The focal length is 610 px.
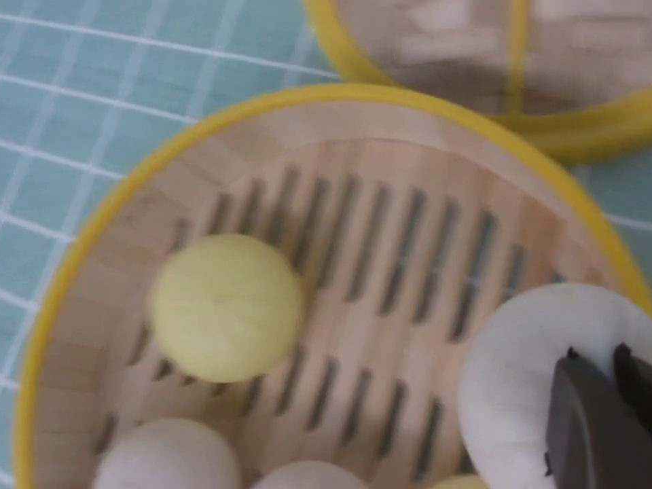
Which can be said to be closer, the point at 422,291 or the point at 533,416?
the point at 533,416

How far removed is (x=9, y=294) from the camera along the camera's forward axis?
0.33 m

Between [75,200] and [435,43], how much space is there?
202 millimetres

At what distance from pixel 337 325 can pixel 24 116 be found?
0.24m

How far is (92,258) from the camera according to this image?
24.5 cm

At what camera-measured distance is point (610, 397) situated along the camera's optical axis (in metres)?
0.09

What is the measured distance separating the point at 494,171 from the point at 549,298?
11.2 centimetres

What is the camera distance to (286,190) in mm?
262

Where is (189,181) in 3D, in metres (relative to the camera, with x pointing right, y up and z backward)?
(-0.055, 0.026, -0.254)

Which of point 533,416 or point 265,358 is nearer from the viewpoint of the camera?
point 533,416

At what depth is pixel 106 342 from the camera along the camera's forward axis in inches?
10.20

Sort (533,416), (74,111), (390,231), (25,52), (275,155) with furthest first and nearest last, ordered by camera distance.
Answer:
1. (25,52)
2. (74,111)
3. (275,155)
4. (390,231)
5. (533,416)

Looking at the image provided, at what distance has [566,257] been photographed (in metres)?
0.21

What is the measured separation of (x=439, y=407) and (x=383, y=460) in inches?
1.05

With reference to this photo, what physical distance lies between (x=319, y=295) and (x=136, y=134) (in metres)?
0.15

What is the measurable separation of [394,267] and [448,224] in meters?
0.03

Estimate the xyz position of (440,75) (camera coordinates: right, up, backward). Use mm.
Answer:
(47, 70, -255)

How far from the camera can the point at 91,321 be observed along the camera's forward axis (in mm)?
251

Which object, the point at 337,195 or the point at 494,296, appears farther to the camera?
the point at 337,195

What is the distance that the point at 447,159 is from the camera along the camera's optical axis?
23.4 centimetres

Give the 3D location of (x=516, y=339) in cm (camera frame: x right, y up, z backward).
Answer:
(3.7, -1.9, -11.8)

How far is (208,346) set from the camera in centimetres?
21.6

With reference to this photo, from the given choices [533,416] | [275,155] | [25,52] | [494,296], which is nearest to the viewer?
[533,416]
